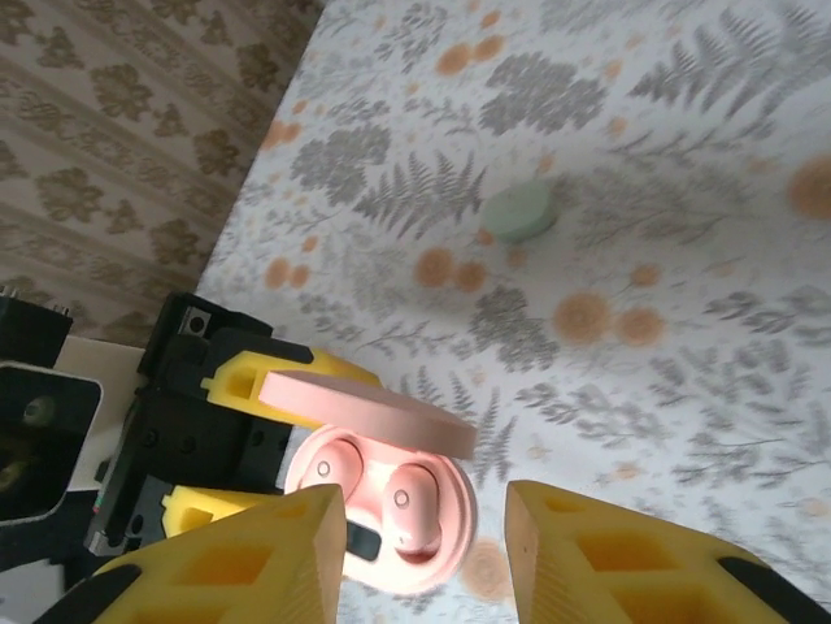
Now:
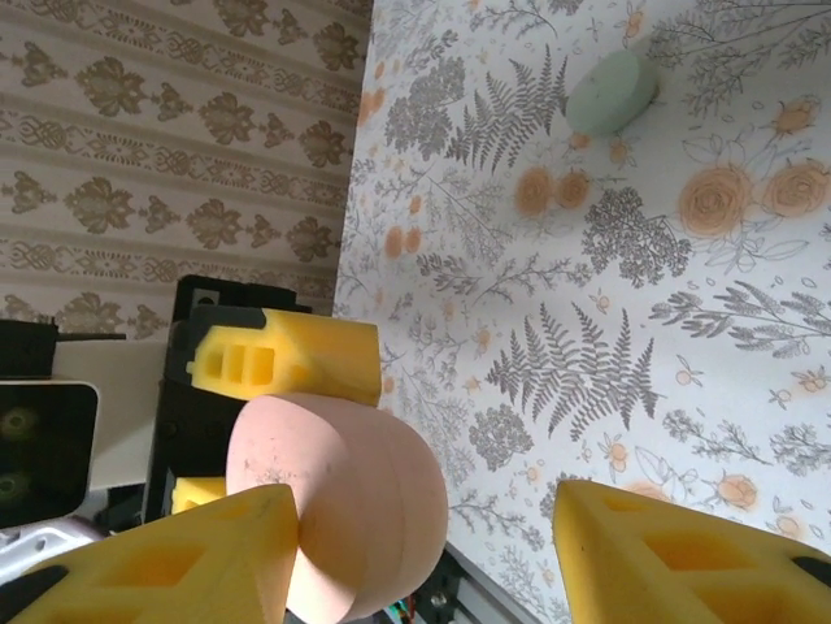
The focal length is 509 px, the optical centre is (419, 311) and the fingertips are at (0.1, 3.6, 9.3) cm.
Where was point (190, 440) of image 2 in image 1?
[164, 451]
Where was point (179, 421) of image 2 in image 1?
[158, 432]
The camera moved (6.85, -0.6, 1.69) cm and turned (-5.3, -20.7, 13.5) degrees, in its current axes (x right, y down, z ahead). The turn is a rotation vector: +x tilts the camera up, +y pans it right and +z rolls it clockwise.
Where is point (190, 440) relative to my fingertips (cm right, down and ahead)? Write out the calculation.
In image 1: (164, 451)
Lens distortion: small
With the camera's turn undone = (164, 451) rotated by (5.3, 20.7, -13.5) degrees = (397, 420)
Disparity in x = 397 − 190 = 207 px
Pixels from centre = 397 − 419 = -22 px
Depth = (focal length × move right − pixels from centre × move ahead) ÷ disparity = (509 × 6.85 − (-22) × 1.69) ÷ 207 = (3486.65 − (-37.18)) ÷ 207 = 3523.83 ÷ 207 = 17.0 cm
Right of the camera = (x − centre x) × depth ÷ focal length = (190 − 419) × 17.0 ÷ 509 = -7.6 cm
Down from the camera = (y − centre y) × depth ÷ focal length = (440 − 311) × 17.0 ÷ 509 = 4.3 cm
Offset = (right, down, depth) − fingertips = (-7.6, 4.3, 17.0) − (0.1, 3.6, 9.3) = (-7.7, 0.7, 7.7) cm
Between the fingers? no
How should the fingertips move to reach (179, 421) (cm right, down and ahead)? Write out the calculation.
In image 1: (158, 432)
Lens distortion: small
With the camera's turn undone = (158, 432) rotated by (5.3, 20.7, -13.5) degrees = (388, 405)
Disparity in x = 388 − 179 = 209 px
Pixels from centre = 388 − 419 = -31 px
Depth = (focal length × move right − pixels from centre × move ahead) ÷ disparity = (509 × 6.85 − (-31) × 1.69) ÷ 209 = (3486.65 − (-52.39)) ÷ 209 = 3539.04 ÷ 209 = 16.9 cm
Right of the camera = (x − centre x) × depth ÷ focal length = (179 − 419) × 16.9 ÷ 509 = -8.0 cm
Down from the camera = (y − centre y) × depth ÷ focal length = (421 − 311) × 16.9 ÷ 509 = 3.7 cm
Offset = (right, down, depth) − fingertips = (-8.0, 3.7, 16.9) − (0.1, 3.6, 9.3) = (-8.1, 0.1, 7.6) cm
Between the fingers? no
